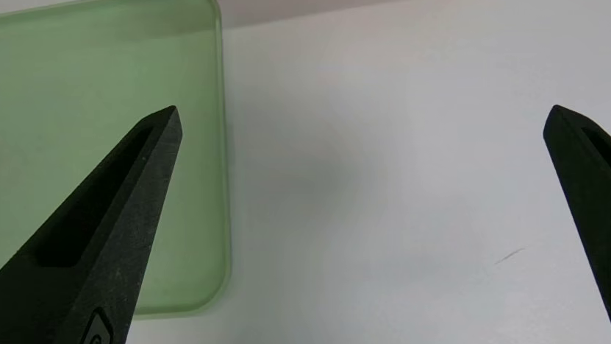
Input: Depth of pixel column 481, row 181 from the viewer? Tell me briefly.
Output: From the viewpoint of this photo, pixel column 481, row 181 is 13.5 in away.
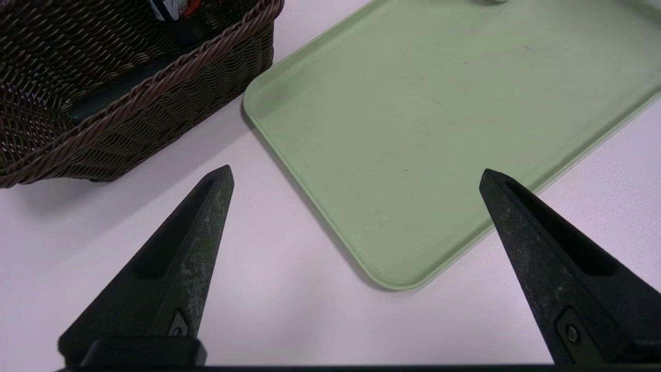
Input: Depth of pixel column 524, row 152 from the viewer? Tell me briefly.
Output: From the viewpoint of this photo, pixel column 524, row 152 is 11.8 in away.
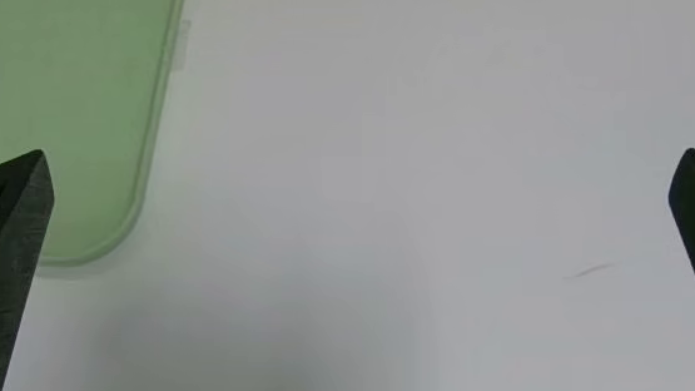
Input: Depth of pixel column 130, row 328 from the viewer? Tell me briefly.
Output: From the viewpoint of this photo, pixel column 130, row 328 is 13.5 in away.
